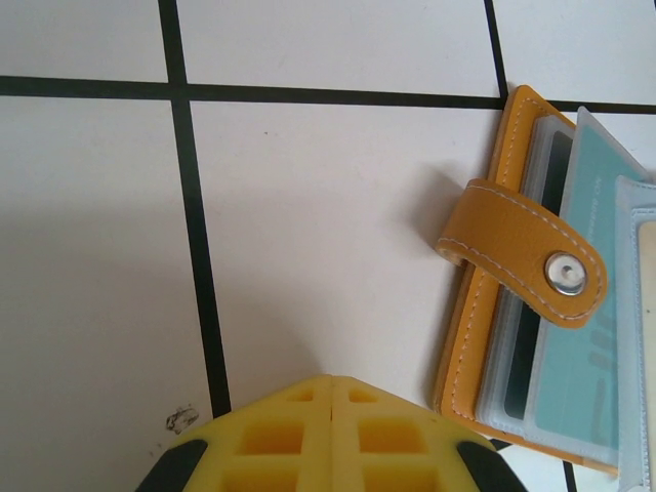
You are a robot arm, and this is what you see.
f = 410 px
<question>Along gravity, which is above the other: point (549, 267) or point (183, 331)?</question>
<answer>Point (549, 267)</answer>
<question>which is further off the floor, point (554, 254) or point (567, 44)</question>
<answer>Point (554, 254)</answer>
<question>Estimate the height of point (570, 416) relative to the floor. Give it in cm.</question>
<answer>1.5 centimeters</answer>
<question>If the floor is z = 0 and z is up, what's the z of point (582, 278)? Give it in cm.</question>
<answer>3.1 centimeters</answer>
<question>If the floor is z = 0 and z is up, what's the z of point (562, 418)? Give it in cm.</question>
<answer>1.5 centimeters</answer>
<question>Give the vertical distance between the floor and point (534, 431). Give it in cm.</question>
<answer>1.5 centimeters</answer>
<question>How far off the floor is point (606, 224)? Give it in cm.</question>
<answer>1.5 centimeters</answer>
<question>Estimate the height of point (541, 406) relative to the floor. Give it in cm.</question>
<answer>1.6 centimeters</answer>
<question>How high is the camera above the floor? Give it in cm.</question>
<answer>9.1 centimeters</answer>
